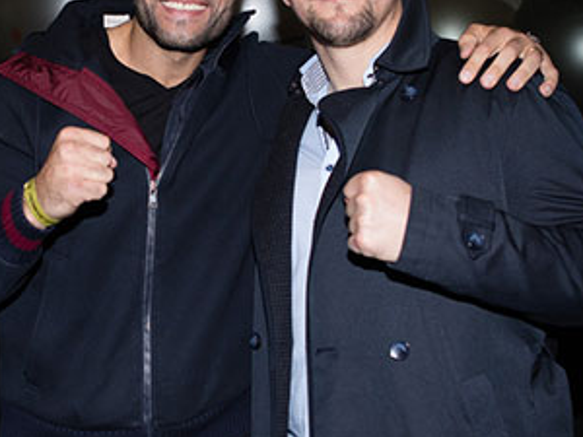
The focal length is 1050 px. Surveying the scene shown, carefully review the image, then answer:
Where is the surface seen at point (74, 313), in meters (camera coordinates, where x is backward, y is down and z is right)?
(-1.66, 0.15, -0.35)

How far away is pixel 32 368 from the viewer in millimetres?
1666

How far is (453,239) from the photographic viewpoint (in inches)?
47.6

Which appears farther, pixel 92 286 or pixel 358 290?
pixel 92 286

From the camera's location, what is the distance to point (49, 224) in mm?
1456

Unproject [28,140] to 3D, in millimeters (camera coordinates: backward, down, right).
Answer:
(-1692, -128, -434)

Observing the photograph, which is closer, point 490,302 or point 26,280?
point 490,302

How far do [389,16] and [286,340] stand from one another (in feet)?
1.62

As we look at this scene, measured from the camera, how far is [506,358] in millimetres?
1383

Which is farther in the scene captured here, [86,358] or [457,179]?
[86,358]

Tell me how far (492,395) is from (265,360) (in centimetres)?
33

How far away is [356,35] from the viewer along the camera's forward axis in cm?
149

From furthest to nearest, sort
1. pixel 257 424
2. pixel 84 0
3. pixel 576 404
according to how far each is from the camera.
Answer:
pixel 576 404 > pixel 84 0 > pixel 257 424

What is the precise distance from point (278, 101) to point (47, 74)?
405 millimetres

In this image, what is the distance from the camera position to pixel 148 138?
69.3 inches

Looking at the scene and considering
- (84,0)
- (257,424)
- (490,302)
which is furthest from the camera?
(84,0)

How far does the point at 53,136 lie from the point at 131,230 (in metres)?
0.21

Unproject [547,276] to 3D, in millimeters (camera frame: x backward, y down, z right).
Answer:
(-1240, 66, 289)

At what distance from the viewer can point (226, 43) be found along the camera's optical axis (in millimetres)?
1749

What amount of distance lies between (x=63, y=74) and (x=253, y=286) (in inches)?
18.4

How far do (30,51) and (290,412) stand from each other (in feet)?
2.49

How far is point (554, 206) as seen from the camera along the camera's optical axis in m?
1.32

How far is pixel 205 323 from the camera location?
166cm
